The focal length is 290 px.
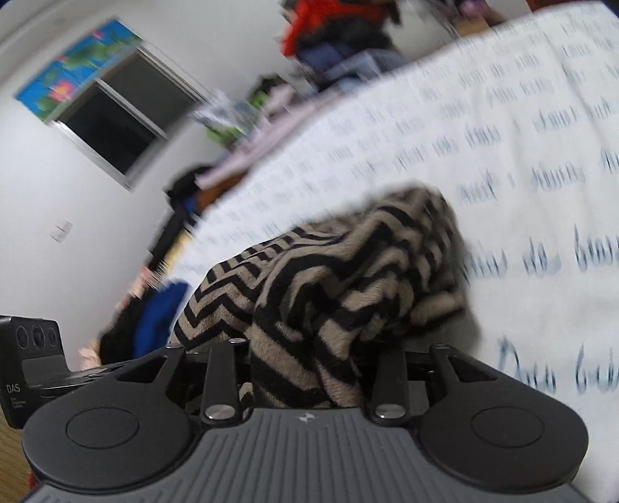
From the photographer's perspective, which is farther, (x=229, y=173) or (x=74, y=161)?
(x=74, y=161)

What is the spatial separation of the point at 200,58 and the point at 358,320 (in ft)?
10.369

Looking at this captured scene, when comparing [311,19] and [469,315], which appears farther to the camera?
[311,19]

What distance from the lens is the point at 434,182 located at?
0.228 meters

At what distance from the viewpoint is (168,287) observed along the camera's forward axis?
0.576 m

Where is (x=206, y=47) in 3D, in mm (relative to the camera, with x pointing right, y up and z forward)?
(-1018, 2143, 2223)

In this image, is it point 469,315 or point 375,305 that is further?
point 469,315

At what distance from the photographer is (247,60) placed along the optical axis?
230.1cm

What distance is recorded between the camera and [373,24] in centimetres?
121.9

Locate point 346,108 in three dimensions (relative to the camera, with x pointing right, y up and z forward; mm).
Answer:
(79, 295, 508)

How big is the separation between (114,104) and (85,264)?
4.524ft

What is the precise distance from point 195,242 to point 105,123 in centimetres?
208.8

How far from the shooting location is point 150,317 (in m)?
0.521

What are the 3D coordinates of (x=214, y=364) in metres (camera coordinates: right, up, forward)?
(-0.026, -0.030, 0.076)

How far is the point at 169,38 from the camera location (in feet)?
6.626

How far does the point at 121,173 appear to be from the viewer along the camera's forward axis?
190.8 cm

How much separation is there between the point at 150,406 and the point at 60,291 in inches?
92.12

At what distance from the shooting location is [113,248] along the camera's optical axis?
73.48 inches

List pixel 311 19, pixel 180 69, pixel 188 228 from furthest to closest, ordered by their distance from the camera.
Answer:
pixel 180 69 > pixel 311 19 > pixel 188 228

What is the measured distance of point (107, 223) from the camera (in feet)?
6.009

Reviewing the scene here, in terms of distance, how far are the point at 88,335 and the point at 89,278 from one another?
0.444 meters

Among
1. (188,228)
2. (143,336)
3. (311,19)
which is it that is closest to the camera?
(143,336)

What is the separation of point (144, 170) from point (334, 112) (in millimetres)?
2078
